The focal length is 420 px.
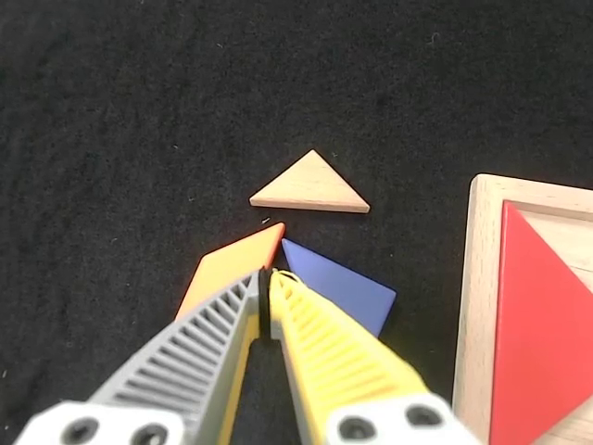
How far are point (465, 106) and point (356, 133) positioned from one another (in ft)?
0.164

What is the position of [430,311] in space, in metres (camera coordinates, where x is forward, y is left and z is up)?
(0.159, -0.054, -0.035)

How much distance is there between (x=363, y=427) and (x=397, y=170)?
125mm

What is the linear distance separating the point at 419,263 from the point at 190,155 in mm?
107

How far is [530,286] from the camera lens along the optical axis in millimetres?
153

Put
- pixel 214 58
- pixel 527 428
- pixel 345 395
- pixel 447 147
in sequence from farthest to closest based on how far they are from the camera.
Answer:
pixel 214 58, pixel 447 147, pixel 527 428, pixel 345 395

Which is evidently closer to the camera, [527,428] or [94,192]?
[527,428]

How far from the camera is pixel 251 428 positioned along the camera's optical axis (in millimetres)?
149

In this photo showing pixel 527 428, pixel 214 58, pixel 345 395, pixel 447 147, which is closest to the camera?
pixel 345 395

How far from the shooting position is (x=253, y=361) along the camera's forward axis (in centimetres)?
15.7

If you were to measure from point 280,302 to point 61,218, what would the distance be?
0.117 metres

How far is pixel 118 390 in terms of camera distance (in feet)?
0.263

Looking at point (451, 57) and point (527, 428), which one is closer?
point (527, 428)

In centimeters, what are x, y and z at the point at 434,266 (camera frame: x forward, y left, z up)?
(16.4, -5.7, -1.9)

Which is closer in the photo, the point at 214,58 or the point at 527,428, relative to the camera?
the point at 527,428

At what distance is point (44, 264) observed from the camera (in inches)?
6.86

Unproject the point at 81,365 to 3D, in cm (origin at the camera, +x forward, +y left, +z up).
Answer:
(16.0, 7.7, -5.6)

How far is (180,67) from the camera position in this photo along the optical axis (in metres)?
0.204

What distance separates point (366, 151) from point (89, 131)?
126 millimetres

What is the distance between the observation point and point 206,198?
0.591 feet

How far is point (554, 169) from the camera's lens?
0.174 metres

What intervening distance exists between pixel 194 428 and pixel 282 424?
0.086 metres

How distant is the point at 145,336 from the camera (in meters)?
0.162
